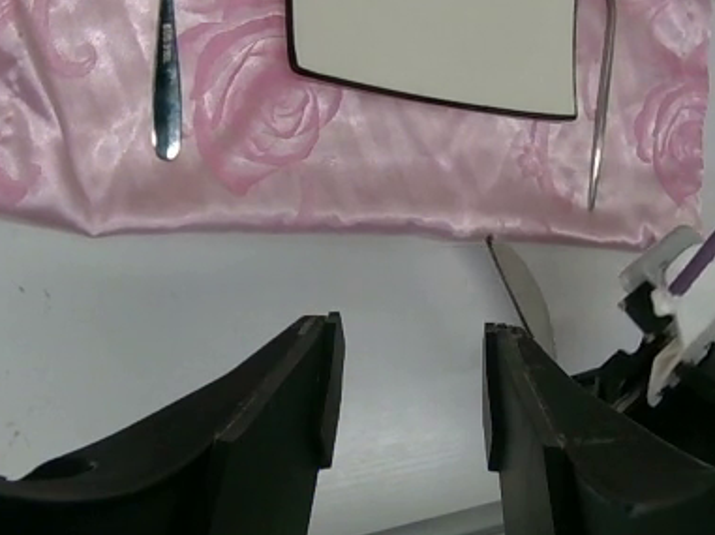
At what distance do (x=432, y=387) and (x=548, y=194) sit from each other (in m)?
0.158

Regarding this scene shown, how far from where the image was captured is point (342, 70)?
0.435 metres

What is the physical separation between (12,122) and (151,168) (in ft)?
0.222

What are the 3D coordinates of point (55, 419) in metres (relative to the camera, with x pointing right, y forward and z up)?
(-0.155, 0.399, -0.078)

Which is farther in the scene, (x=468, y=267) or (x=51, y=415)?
(x=468, y=267)

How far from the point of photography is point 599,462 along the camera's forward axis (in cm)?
7.6

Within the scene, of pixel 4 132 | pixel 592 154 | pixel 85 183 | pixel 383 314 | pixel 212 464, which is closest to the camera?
pixel 212 464

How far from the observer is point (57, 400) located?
0.398 meters

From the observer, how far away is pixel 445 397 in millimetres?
505

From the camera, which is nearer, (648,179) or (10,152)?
(10,152)

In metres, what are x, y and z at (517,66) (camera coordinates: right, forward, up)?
(0.108, 0.487, 0.136)

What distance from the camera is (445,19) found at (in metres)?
0.461

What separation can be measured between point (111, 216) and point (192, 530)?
0.343 metres

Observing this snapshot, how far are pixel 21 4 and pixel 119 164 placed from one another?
0.283 feet

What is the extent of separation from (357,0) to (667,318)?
254mm

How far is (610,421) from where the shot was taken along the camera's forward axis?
9.1 cm

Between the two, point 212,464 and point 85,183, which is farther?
point 85,183

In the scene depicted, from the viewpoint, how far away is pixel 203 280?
1.397ft

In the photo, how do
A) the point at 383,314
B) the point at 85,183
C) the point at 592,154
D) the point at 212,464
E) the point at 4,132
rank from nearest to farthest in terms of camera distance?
the point at 212,464 < the point at 4,132 < the point at 85,183 < the point at 383,314 < the point at 592,154

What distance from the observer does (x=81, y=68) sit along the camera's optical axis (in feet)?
1.267

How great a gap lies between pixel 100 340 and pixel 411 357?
193 millimetres

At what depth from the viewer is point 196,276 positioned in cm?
42.4

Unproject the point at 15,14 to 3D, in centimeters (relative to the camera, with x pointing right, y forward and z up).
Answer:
(-15.9, 36.0, 11.9)
